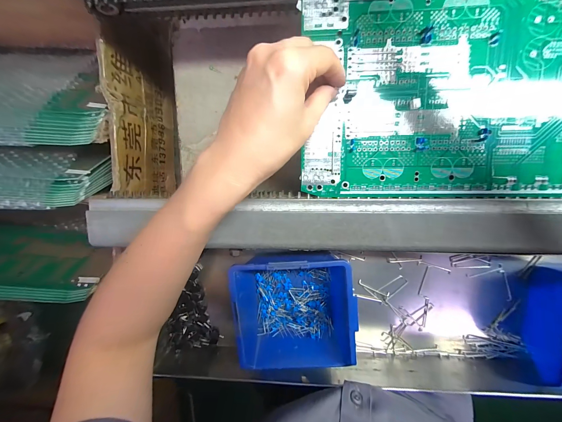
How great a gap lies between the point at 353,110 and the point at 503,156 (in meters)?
0.14

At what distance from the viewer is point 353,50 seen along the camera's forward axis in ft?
0.71

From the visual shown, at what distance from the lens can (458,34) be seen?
0.21 metres

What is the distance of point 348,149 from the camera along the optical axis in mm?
228

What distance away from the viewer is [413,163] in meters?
0.23

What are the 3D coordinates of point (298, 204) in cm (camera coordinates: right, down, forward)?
(1.7, -0.6, 23.2)

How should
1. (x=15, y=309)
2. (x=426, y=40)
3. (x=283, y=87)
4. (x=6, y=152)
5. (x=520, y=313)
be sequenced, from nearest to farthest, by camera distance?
(x=283, y=87)
(x=426, y=40)
(x=520, y=313)
(x=6, y=152)
(x=15, y=309)

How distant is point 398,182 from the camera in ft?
0.75

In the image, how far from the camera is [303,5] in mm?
214

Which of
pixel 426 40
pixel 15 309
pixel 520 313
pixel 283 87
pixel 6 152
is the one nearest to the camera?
pixel 283 87

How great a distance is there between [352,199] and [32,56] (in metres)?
0.54

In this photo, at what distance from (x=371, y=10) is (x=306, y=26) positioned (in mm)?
57

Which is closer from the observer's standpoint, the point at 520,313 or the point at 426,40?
the point at 426,40

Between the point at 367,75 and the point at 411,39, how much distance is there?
46 mm

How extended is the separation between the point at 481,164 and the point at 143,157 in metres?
0.41

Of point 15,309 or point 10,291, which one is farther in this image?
point 15,309

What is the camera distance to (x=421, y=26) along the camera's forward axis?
0.21 meters

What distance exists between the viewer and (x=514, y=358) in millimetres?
290

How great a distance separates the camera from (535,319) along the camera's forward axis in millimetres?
262

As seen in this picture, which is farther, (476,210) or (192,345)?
(192,345)

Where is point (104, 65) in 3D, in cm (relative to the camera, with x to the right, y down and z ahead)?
(-20.9, -17.2, 28.6)

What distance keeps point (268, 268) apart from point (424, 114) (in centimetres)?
20.1

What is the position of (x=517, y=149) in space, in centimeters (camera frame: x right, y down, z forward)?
(21.2, -5.5, 21.6)
